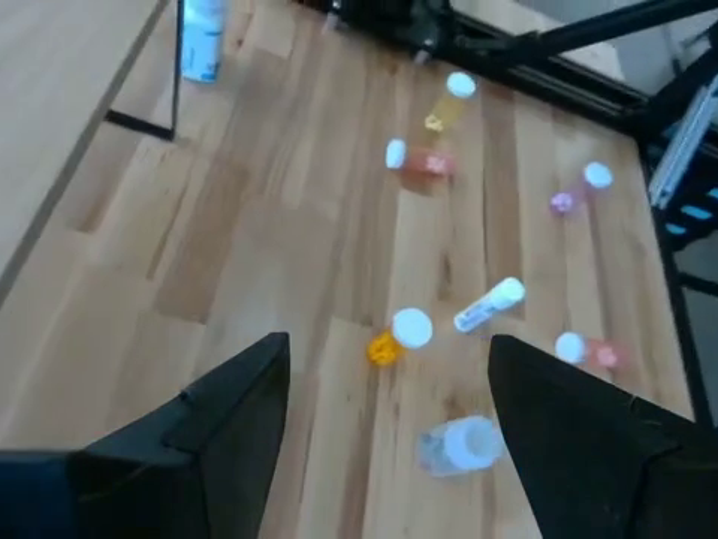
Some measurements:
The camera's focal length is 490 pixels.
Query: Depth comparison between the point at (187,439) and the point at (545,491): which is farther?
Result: the point at (545,491)
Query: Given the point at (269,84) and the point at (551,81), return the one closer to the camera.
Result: the point at (269,84)
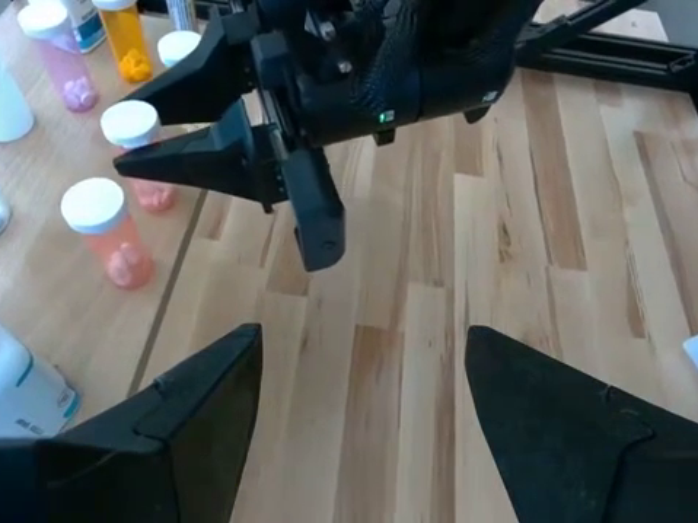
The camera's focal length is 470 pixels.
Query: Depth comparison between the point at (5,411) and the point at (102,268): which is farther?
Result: the point at (102,268)
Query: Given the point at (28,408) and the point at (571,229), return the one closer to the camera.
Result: the point at (28,408)
